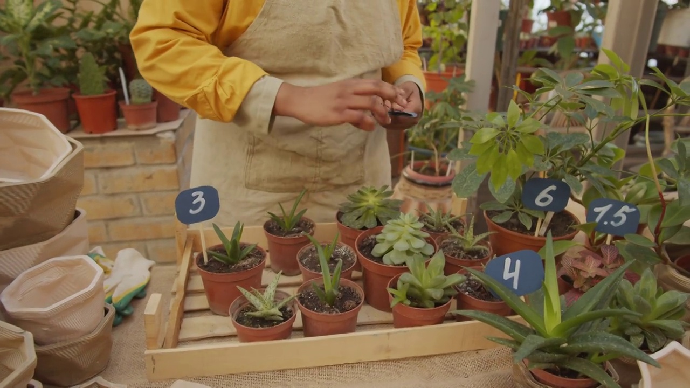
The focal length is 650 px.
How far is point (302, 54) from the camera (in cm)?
106.4
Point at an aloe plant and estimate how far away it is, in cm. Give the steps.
Position in the image: (563, 324)
Edge pixels: (454, 312), (658, 365)
Size in the image = √((658 − 454)² + (365 − 312)²) = 211 px
Real size ≈ 24.3 cm
Depth = focal length × real size ÷ size in the image = 650 × 24.3 ÷ 211 = 74.9 cm
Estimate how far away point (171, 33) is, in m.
0.948
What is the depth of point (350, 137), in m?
1.177
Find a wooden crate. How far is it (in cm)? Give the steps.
Position in the image: (233, 356)
Edge pixels: (144, 320), (495, 345)
Size in the image = √((495 − 144)² + (345 − 320)²) = 352 px
Real size ≈ 46.2 cm
Depth = focal length × real size ÷ size in the image = 650 × 46.2 ÷ 352 = 85.3 cm
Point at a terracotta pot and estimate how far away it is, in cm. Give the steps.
Position in the image: (519, 240)
Edge pixels: (488, 240), (576, 235)
Size in the image = √((576 − 488)² + (240 − 235)²) = 88 px
Real size ≈ 13.5 cm
Depth = focal length × real size ÷ size in the image = 650 × 13.5 ÷ 88 = 99.7 cm
